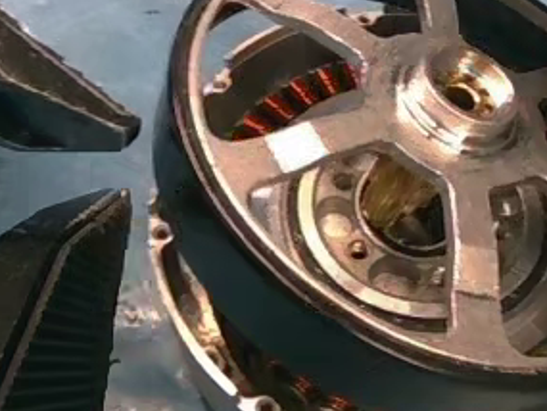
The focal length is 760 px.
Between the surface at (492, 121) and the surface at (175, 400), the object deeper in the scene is the surface at (175, 400).
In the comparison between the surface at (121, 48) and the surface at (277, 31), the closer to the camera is the surface at (277, 31).
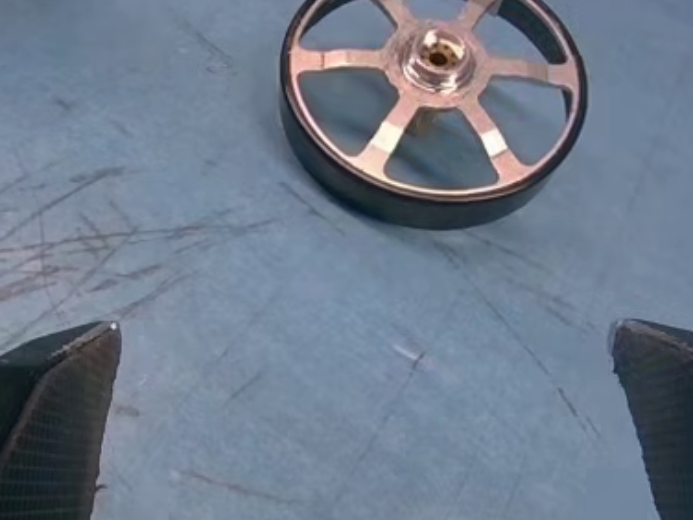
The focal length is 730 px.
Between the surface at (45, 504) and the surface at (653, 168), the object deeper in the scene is the surface at (653, 168).
